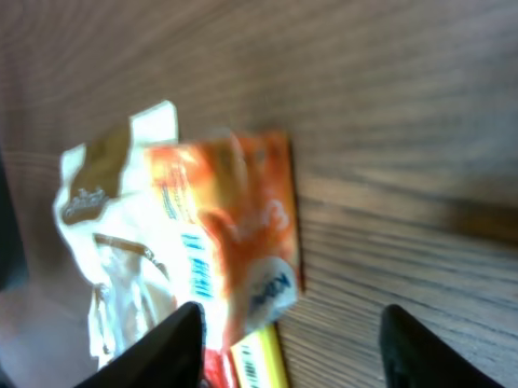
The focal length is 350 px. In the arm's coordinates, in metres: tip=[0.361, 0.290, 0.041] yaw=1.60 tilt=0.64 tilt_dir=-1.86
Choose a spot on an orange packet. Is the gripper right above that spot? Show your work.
Orange packet: at (236, 243)
Going straight down, the gripper lands at: (370, 259)
Offset right in the picture ≈ -0.033 m
Offset up in the picture ≈ 0.011 m
Picture right, in the arm's axes = (cos(yaw), sin(yaw)) = (cos(1.60), sin(1.60)) = (-0.029, 1.000)
Picture up, in the arm's axes = (-sin(yaw), cos(yaw)) = (-1.000, -0.029)
Move = offset right × picture right + offset up × picture up = -0.033 × (-0.029, 1.000) + 0.011 × (-1.000, -0.029) = (-0.010, -0.033) m
New position = tip + move = (0.361, 0.290) + (-0.010, -0.033) = (0.351, 0.257) m
Length of the move = √((-0.010)² + (-0.033)²) = 0.034 m
Lined up (within 0.02 m)? 0.034 ≥ 0.02, so no
